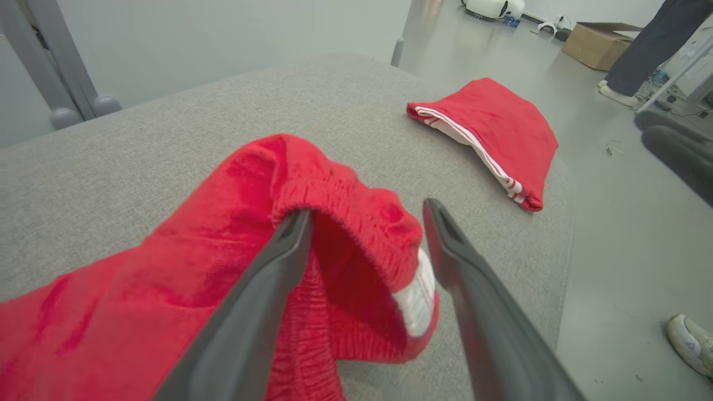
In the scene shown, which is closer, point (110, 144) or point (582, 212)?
point (110, 144)

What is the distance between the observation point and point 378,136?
32.7 centimetres

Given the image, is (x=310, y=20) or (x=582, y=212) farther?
(x=582, y=212)

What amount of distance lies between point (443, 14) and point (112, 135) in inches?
119.53

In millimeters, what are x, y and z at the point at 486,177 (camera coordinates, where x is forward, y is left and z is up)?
(322, -155, 16)

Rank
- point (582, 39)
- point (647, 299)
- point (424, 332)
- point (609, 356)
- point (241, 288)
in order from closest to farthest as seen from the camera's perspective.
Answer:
point (241, 288), point (424, 332), point (609, 356), point (647, 299), point (582, 39)

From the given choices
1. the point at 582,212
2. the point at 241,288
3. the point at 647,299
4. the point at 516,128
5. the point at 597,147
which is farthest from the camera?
the point at 597,147

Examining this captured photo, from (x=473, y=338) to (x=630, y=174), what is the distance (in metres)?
1.41

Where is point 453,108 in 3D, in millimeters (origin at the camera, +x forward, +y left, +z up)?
(362, -131, 111)

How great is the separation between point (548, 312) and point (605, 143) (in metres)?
1.34

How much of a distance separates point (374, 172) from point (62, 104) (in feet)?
1.85

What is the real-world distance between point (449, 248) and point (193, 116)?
311 millimetres

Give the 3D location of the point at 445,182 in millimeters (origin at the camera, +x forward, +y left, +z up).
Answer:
(298, -99, 10)

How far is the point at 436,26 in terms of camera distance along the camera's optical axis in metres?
2.24

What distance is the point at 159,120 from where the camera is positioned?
0.28m

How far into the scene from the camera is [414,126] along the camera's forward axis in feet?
1.19

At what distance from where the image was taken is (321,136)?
30.4 cm

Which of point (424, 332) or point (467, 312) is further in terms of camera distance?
point (424, 332)

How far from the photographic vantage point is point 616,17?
2.21 meters

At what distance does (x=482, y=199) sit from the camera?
0.30 metres

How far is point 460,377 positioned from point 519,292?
0.10m

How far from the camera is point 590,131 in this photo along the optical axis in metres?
1.22

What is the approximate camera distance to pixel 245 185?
0.375 feet
